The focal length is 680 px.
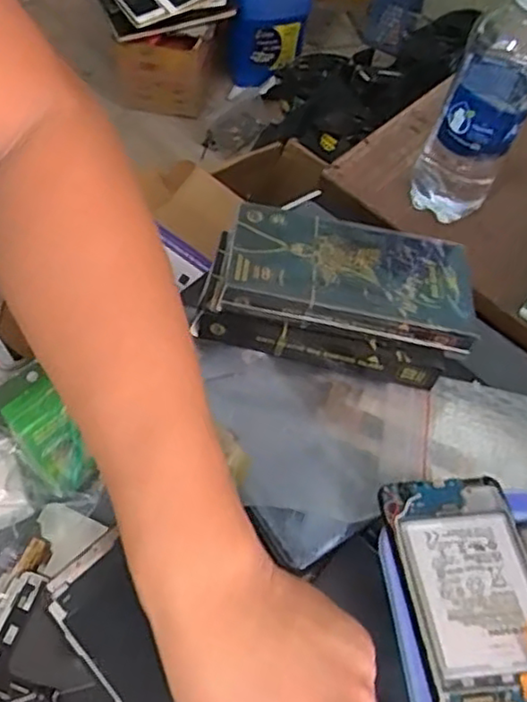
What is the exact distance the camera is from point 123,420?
308 mm

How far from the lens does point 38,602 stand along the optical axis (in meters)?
0.404

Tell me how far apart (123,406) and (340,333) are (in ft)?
0.697

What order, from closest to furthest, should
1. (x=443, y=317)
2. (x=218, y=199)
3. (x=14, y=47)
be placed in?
(x=14, y=47), (x=443, y=317), (x=218, y=199)

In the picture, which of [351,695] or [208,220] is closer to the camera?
[351,695]

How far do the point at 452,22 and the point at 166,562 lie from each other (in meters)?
1.668

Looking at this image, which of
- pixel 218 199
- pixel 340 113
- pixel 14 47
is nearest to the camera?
pixel 14 47

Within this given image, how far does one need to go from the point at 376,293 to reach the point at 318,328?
4.7 cm

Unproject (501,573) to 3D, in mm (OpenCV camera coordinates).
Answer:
(128, 119, 384)

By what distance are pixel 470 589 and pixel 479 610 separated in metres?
0.011

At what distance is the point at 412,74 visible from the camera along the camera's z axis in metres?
1.486

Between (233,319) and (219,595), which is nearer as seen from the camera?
(219,595)

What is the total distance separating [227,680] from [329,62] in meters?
1.613

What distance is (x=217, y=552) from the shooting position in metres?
0.309

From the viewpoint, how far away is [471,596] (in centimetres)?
37.5

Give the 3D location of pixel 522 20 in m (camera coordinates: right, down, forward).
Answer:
(0.172, -0.220, 0.454)

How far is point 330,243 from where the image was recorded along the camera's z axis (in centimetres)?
50.0

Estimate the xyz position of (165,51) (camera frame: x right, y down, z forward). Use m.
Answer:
(-0.226, -0.694, 1.521)

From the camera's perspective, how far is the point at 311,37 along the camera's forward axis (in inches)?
73.97

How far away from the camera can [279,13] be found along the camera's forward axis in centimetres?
156.0

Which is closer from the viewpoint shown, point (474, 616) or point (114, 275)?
point (114, 275)

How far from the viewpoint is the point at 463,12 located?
1.640 meters

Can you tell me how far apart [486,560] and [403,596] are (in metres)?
0.051
